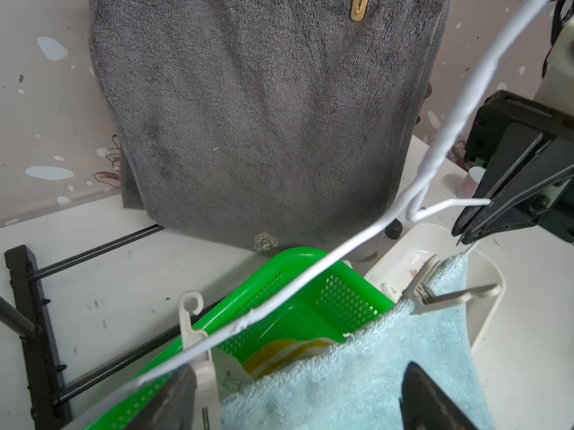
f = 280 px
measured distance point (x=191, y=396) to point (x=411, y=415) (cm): 6.9
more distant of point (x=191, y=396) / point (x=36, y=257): point (x=36, y=257)
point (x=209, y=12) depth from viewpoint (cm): 30.1
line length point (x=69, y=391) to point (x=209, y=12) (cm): 43.5
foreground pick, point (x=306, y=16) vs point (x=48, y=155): point (x=306, y=16)
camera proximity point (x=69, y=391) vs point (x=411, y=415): point (x=411, y=415)
